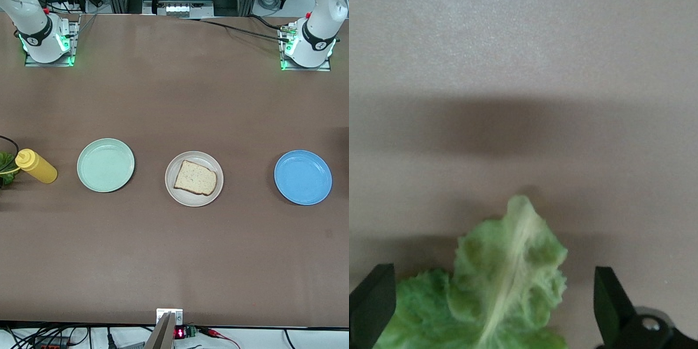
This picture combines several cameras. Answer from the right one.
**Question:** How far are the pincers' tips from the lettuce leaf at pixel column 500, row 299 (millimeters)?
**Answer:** 24

